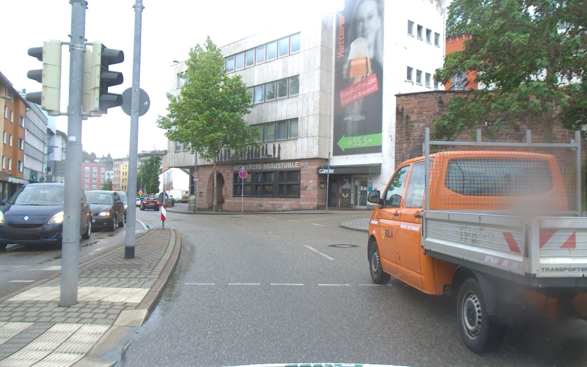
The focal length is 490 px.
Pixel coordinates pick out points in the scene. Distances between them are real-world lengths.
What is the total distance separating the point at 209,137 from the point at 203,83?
5024 mm

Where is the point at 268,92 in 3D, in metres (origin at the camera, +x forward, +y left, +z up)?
(44.99, 2.75, 7.68)

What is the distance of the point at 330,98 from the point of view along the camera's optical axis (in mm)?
38464

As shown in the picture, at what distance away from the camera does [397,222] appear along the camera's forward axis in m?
7.06

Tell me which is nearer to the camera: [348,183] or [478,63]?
[478,63]

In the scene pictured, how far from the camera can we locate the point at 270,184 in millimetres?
42412

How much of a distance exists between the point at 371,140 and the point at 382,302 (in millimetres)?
29074

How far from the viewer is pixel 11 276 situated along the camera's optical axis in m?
3.23

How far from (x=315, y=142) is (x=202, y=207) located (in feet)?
57.1

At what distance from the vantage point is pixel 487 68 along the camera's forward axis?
16.5 m

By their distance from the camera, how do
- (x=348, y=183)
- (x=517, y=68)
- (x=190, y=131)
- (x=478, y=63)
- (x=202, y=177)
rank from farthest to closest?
(x=202, y=177) → (x=190, y=131) → (x=348, y=183) → (x=517, y=68) → (x=478, y=63)

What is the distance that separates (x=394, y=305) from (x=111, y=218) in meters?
13.6

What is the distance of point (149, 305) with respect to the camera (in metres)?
6.41

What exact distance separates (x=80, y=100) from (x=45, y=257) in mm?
7314

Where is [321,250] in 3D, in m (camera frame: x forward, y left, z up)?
(12.76, -0.61, -1.72)

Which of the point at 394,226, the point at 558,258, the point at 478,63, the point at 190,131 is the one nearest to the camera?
the point at 558,258

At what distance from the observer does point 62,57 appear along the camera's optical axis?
611 centimetres

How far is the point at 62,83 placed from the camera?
20.0 ft

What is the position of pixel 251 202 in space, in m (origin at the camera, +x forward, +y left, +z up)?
(44.05, 4.21, -1.90)

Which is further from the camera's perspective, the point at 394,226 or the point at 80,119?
the point at 394,226

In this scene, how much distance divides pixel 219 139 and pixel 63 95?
31585 millimetres

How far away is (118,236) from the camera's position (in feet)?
56.7

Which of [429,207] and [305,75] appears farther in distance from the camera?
[305,75]
